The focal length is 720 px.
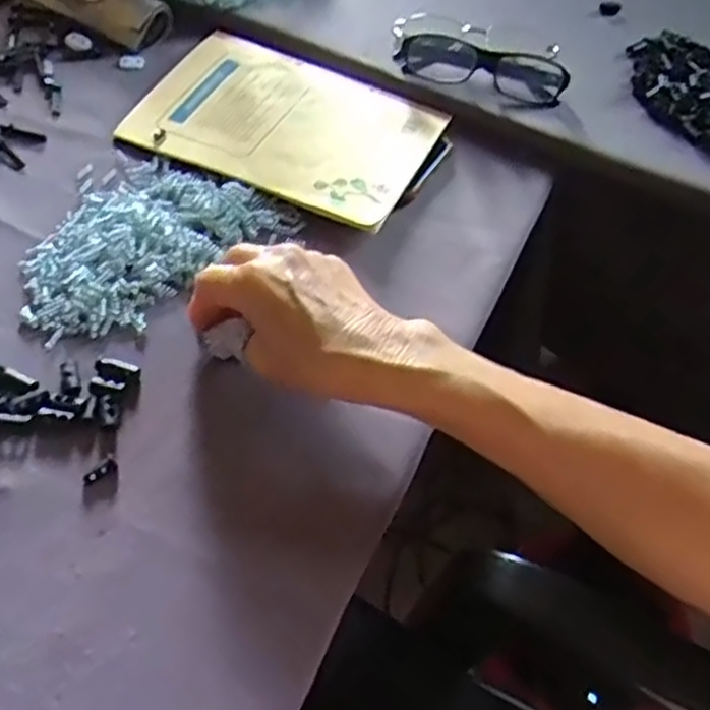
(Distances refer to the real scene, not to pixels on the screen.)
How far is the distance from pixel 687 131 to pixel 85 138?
1.477 ft

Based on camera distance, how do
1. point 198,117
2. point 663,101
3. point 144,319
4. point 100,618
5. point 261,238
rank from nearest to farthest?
point 100,618 < point 144,319 < point 261,238 < point 198,117 < point 663,101

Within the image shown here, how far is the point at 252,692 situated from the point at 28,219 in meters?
0.32

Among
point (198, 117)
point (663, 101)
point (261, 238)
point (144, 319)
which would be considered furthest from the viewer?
point (663, 101)

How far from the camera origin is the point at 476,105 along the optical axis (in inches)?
21.30

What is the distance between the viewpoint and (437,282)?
45.9 cm

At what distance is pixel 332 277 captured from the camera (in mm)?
360

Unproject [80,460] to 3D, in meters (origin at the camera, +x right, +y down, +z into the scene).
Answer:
(-0.139, 0.053, 0.363)

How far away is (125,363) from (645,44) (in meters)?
0.52

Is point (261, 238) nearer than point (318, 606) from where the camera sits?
No

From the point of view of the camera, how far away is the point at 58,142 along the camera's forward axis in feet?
1.64

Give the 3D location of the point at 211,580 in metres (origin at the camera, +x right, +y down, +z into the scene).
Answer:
(-0.067, 0.104, 0.335)

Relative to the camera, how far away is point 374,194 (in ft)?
1.58

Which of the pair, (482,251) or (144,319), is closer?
(144,319)

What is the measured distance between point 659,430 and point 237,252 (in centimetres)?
23.0

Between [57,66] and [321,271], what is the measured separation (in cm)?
34.0

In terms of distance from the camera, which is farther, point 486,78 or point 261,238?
point 486,78

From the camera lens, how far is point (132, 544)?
0.34 m

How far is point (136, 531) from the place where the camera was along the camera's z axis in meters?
0.34

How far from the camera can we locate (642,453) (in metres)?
0.33

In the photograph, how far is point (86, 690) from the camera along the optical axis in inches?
12.02

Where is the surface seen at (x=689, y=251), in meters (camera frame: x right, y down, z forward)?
(0.267, -0.083, 0.574)

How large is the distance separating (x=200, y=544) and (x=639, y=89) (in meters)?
0.49
